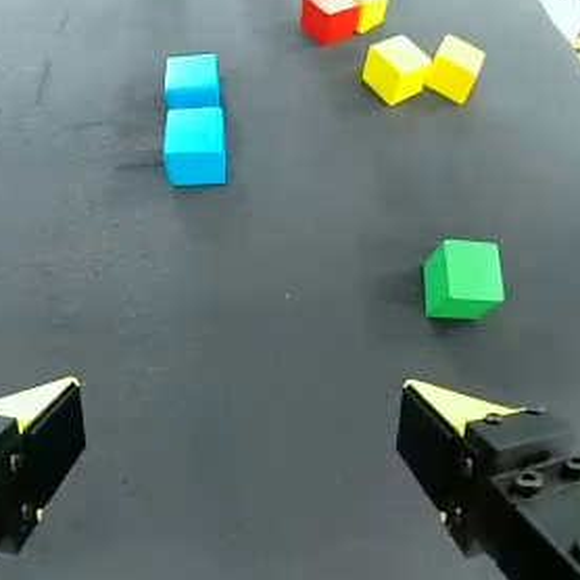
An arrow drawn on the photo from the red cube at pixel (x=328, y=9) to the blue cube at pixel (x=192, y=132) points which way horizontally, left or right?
left

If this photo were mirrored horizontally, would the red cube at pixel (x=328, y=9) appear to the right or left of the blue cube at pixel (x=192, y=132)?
left

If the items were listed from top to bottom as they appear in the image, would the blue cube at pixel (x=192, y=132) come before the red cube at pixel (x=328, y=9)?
no

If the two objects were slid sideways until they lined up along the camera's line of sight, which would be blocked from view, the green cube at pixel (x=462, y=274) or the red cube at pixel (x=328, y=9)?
the red cube

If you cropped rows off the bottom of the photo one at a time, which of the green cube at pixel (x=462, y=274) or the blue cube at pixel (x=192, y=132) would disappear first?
the green cube

